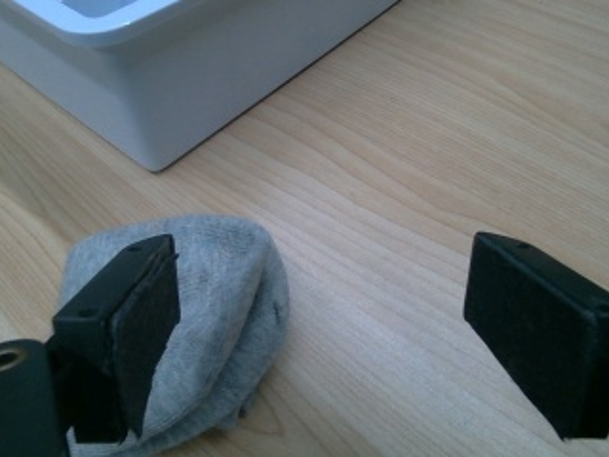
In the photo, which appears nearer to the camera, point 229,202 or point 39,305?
point 39,305

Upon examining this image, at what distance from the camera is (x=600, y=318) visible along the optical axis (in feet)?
0.210

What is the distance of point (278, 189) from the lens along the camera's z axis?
0.658 feet

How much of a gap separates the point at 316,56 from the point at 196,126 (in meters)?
0.098

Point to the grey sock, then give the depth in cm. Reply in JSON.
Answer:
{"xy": [217, 286], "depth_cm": 12.8}

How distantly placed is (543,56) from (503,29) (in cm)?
3.6

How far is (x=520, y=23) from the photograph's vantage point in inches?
11.71

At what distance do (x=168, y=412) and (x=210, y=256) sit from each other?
0.049 metres

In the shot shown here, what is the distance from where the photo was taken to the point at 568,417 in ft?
0.232

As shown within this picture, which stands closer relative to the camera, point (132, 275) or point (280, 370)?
point (132, 275)

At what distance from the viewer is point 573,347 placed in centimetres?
6.9

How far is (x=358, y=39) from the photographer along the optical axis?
278 millimetres

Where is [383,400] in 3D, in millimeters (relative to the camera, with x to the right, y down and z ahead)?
(28, 61, 148)

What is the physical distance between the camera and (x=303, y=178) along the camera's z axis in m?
0.205

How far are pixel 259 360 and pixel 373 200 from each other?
10.1 cm

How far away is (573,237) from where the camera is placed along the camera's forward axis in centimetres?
19.2

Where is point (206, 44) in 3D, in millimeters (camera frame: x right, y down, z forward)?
(-42, -79, 176)

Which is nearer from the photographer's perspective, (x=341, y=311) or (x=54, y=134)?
(x=341, y=311)
